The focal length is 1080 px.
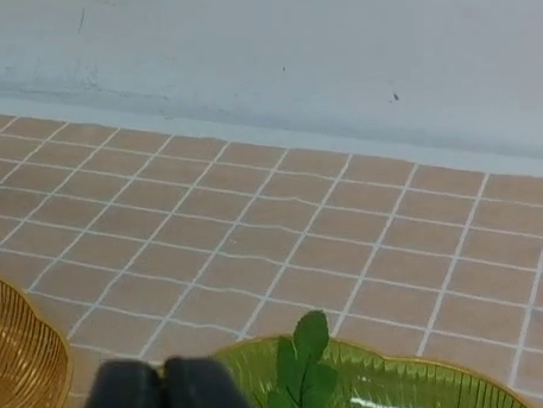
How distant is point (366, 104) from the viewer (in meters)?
0.825

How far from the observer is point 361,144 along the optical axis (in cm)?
81.7

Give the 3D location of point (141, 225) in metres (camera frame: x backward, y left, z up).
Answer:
(-0.719, 0.086, -0.015)

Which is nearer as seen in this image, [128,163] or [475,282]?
[475,282]

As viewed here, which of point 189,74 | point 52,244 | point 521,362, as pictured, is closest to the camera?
point 521,362

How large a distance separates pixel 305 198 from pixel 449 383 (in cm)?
25.1

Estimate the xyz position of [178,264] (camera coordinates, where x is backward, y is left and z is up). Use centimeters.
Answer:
(-67.6, 5.8, -3.8)

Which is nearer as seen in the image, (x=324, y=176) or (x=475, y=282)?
(x=475, y=282)

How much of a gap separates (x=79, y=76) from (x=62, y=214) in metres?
0.192

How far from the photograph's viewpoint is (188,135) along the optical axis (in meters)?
0.842

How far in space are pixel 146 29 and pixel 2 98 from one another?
0.156m

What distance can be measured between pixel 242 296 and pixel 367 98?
0.238 metres

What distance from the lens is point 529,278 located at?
0.660 meters

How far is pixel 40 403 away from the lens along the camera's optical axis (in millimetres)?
514

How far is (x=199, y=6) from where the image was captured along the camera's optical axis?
2.695 ft

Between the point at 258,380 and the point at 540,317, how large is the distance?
18.6 centimetres

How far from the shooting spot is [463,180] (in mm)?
769

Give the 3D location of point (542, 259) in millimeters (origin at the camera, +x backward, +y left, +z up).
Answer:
(-679, -160, -33)

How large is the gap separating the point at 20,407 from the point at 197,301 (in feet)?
0.483

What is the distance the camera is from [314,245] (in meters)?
0.695

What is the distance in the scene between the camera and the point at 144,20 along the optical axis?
841 mm

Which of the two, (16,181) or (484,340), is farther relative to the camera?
(16,181)

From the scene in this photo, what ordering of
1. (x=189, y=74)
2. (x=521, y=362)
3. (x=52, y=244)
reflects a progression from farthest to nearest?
(x=189, y=74) → (x=52, y=244) → (x=521, y=362)
